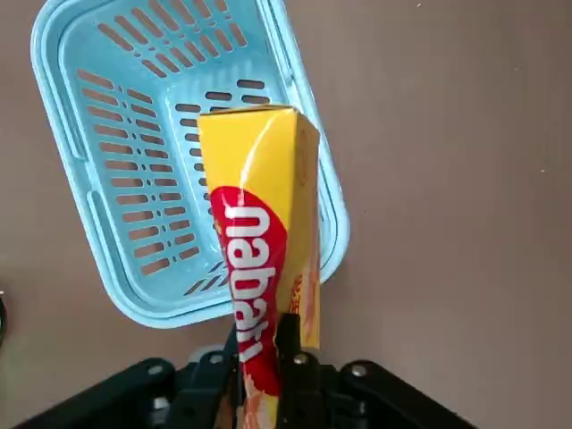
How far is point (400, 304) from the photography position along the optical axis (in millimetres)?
465

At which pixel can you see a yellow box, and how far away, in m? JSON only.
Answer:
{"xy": [264, 241], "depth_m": 0.112}

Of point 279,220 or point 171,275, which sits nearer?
point 279,220

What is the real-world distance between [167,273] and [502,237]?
0.415 meters

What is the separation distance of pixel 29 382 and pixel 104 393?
0.630 m

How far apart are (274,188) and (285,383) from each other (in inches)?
2.24

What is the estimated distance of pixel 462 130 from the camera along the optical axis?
0.438 m

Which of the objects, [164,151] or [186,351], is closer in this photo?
[164,151]

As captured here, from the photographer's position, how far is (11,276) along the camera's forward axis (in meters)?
0.546

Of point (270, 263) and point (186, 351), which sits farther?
point (186, 351)

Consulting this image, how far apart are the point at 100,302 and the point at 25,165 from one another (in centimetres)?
24.0

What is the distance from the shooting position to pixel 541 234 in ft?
1.426

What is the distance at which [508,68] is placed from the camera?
1.397 feet

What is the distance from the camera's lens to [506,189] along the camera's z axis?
436mm

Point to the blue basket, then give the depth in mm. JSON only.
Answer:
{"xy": [107, 134], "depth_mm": 369}

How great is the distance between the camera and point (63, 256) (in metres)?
0.530

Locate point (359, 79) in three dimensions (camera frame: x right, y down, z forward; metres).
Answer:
(0.094, -0.183, 0.451)

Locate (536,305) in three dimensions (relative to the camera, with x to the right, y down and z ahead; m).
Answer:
(0.320, 0.110, 0.441)

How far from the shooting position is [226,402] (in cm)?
10.2
